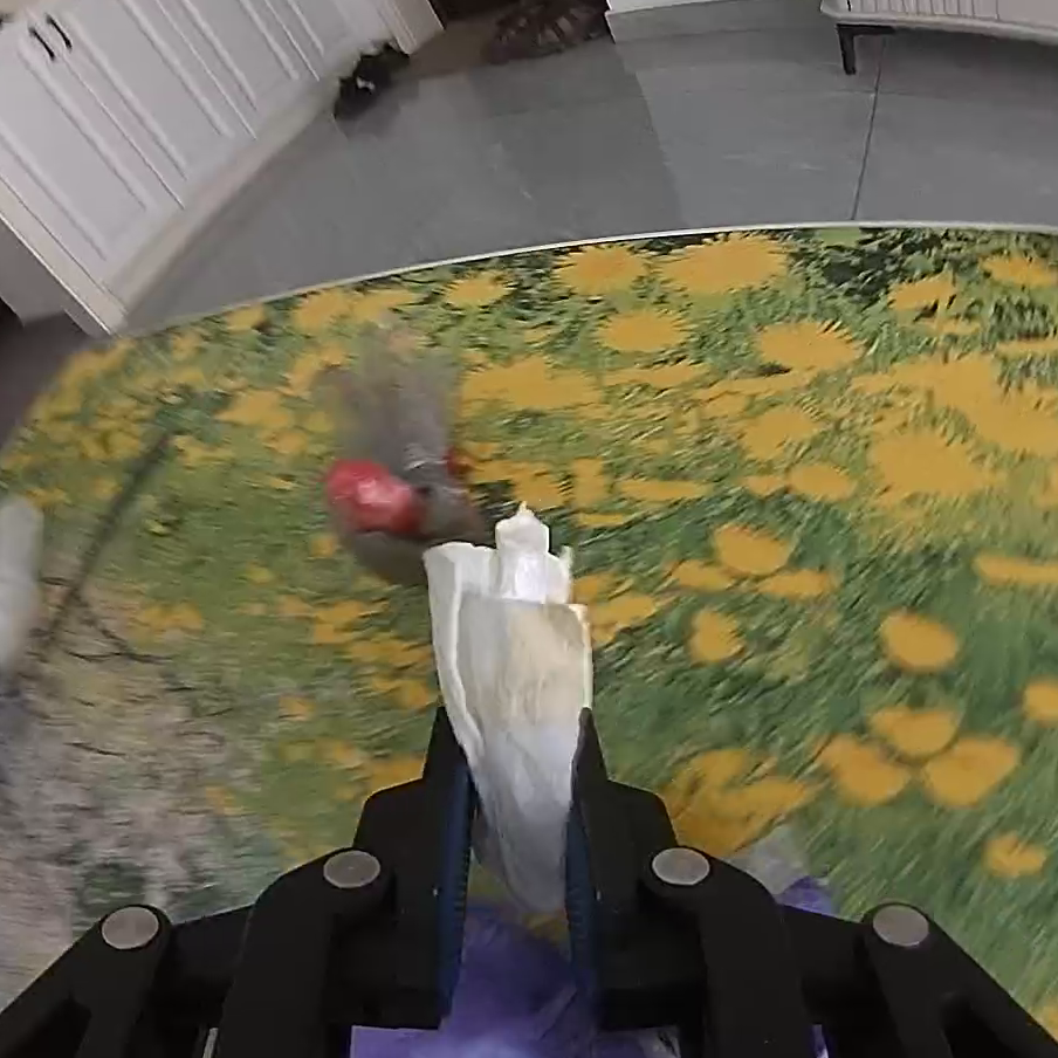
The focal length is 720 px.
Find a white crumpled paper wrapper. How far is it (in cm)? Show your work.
Location: (522, 670)
Edges: (454, 729), (591, 706)
Apparent size = sqrt((591 - 454)^2 + (729 - 706)^2) = 139 px
Physical size: about 2.2 cm
Depth = focal length * physical size / apparent size = 720 * 2.2 / 139 = 11.4 cm
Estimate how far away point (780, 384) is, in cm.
16.8
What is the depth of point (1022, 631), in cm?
11.3
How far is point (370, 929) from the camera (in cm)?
7.2
